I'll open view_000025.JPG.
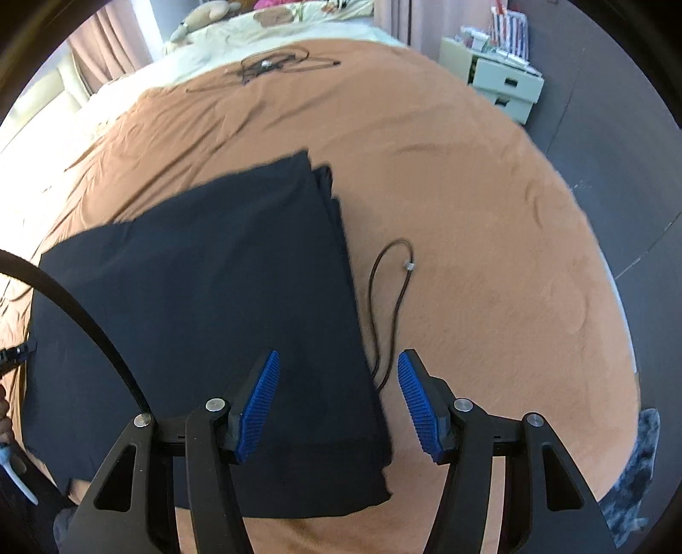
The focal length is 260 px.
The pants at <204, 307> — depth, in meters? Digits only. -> 0.182
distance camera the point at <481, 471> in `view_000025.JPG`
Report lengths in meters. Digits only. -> 0.048
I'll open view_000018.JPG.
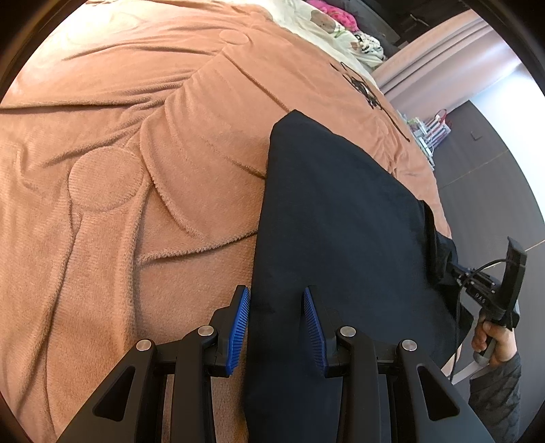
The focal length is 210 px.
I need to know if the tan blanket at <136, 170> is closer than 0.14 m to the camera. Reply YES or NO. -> YES
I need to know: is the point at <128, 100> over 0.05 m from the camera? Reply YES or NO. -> YES
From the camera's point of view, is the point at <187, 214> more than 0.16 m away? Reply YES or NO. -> NO
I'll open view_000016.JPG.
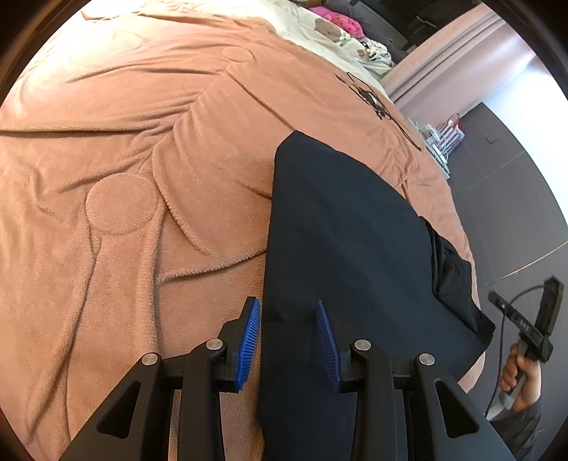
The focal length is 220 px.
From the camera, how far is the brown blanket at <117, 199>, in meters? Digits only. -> 0.106
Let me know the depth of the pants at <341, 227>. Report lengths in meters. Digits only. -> 0.166
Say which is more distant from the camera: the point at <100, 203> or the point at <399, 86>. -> point at <399, 86>
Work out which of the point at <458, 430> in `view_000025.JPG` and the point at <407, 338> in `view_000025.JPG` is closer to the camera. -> point at <458, 430> in `view_000025.JPG`
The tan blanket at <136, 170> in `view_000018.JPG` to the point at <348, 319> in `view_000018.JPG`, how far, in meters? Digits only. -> 0.173
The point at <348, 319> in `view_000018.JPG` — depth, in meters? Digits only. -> 0.137
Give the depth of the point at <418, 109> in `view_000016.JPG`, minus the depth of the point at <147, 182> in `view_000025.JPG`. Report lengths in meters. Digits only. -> 0.827
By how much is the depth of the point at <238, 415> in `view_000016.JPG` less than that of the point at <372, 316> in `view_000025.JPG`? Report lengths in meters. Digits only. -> 0.109
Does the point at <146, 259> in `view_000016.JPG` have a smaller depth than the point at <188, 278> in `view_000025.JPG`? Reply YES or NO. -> YES
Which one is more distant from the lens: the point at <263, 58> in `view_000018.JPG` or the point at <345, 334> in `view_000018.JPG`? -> point at <263, 58> in `view_000018.JPG`
